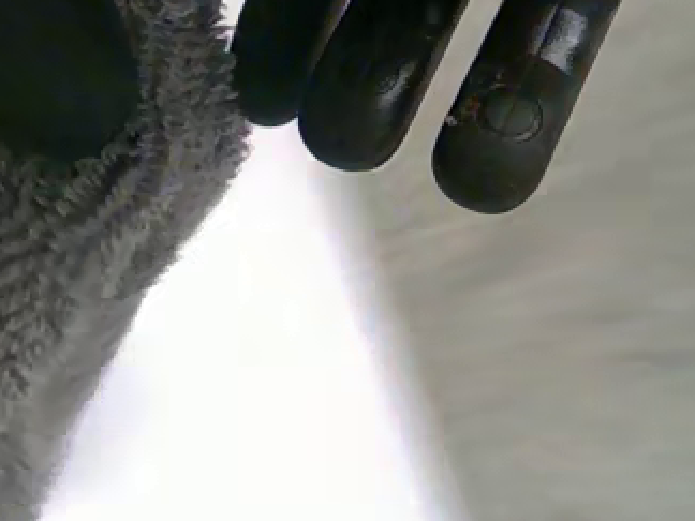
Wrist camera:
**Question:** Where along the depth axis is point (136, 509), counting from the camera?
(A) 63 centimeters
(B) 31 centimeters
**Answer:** B

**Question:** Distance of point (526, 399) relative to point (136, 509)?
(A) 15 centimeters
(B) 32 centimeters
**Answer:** B

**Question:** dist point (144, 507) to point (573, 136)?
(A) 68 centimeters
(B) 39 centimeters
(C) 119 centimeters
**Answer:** B

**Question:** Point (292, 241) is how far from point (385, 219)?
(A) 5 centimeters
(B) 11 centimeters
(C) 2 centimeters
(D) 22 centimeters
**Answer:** B

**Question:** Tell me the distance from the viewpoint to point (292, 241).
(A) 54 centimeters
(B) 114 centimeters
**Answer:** A

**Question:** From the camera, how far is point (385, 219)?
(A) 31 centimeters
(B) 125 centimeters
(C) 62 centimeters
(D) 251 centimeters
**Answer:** C

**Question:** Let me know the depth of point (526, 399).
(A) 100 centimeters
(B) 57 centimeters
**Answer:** B

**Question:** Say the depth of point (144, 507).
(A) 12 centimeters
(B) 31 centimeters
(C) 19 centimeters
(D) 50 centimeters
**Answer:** B

